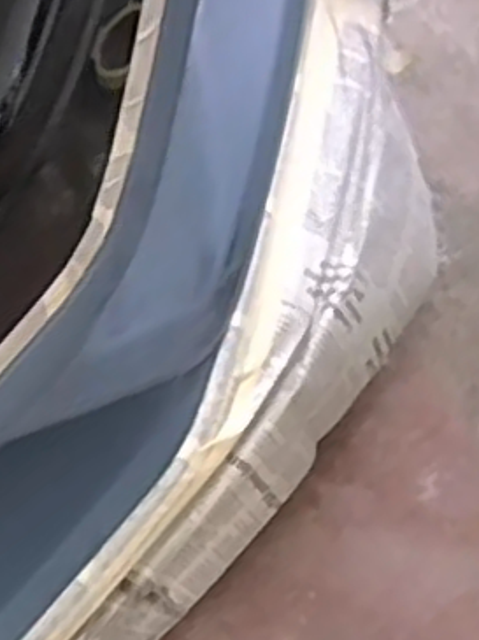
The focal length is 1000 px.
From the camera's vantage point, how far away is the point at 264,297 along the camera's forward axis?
1.892 feet

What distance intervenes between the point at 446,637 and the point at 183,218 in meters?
0.35

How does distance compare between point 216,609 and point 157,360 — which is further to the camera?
point 216,609

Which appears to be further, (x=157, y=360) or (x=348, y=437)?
(x=348, y=437)

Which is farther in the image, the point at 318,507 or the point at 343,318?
the point at 318,507

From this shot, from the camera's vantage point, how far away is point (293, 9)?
64.2 cm

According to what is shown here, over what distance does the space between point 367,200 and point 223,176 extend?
0.11 meters

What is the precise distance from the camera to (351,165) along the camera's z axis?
0.63m

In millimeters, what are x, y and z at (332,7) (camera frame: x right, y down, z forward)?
(61, -202, 668)

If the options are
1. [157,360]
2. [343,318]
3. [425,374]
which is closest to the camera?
[157,360]

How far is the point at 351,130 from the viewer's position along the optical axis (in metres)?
0.64

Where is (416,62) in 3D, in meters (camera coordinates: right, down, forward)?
(0.157, -0.227, 0.899)

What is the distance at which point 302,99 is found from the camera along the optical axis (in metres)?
0.63

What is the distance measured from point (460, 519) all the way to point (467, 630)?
0.08m

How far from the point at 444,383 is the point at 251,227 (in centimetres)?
24.6

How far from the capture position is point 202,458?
0.53m

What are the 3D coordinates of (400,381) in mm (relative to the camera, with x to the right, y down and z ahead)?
(122, 46, 748)

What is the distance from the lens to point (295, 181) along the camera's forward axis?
60.8 centimetres

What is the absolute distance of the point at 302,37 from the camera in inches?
25.61

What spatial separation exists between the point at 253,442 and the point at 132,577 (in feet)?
0.33

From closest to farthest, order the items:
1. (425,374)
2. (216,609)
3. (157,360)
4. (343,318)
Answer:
1. (157,360)
2. (343,318)
3. (216,609)
4. (425,374)

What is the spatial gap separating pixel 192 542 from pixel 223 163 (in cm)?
21.7

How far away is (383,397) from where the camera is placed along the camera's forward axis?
743 mm
